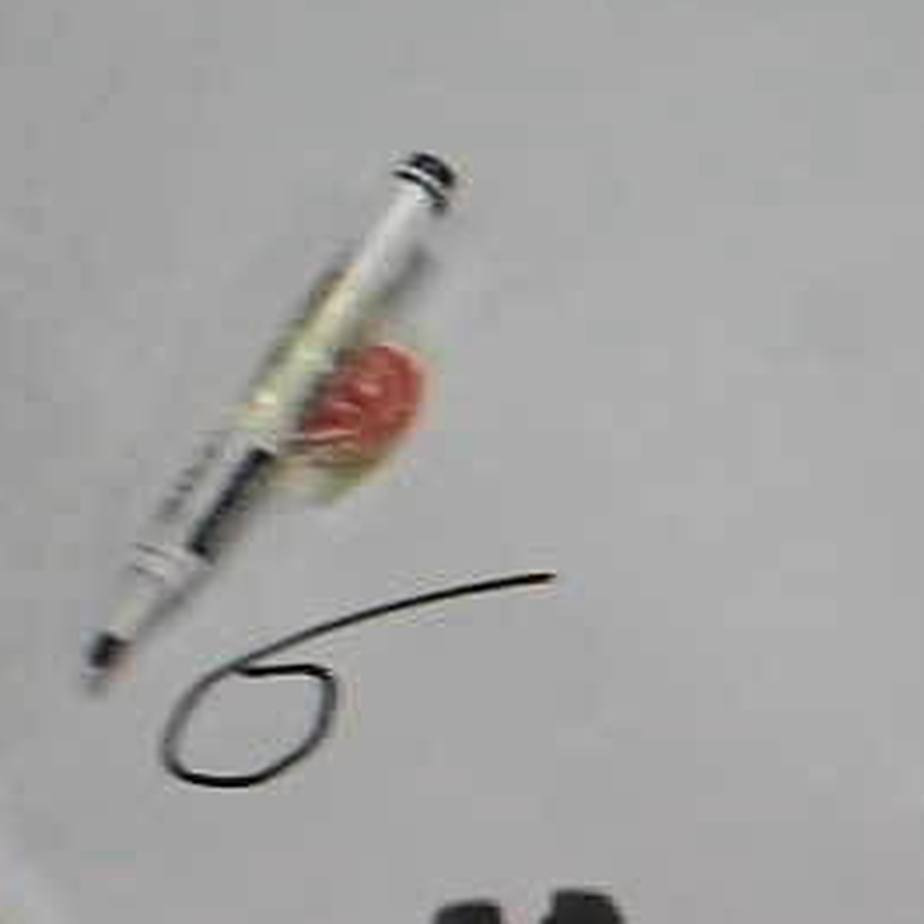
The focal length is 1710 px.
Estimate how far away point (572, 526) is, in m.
0.370
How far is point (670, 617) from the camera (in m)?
0.356
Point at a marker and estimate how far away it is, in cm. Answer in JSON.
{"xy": [222, 484], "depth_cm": 39.1}
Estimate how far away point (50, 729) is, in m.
0.370
